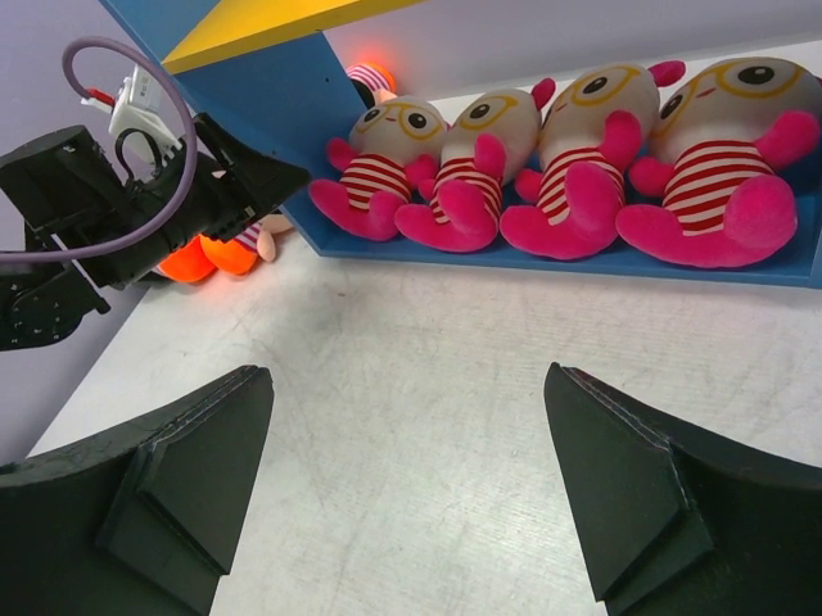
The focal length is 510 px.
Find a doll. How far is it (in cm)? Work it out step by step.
Location: (489, 146)
Opposite edges: (432, 247), (529, 94)
Size in the image = sqrt((529 - 432)^2 + (247 - 94)^2) = 181 px
True size: about 17.4 cm
Depth = focal length * true size / size in the image = 510 * 17.4 / 181 = 49.0 cm
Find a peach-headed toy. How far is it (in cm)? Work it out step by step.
Location: (743, 121)
Opposite edges: (696, 266), (748, 58)
Size in the image = sqrt((748 - 696)^2 + (266 - 58)^2) = 214 px
True size: about 16.7 cm
Depth = focal length * true size / size in the image = 510 * 16.7 / 214 = 39.8 cm
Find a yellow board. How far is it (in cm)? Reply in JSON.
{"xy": [240, 26], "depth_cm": 40.0}
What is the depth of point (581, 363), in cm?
40.8
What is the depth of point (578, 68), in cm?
65.6
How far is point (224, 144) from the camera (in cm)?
42.3
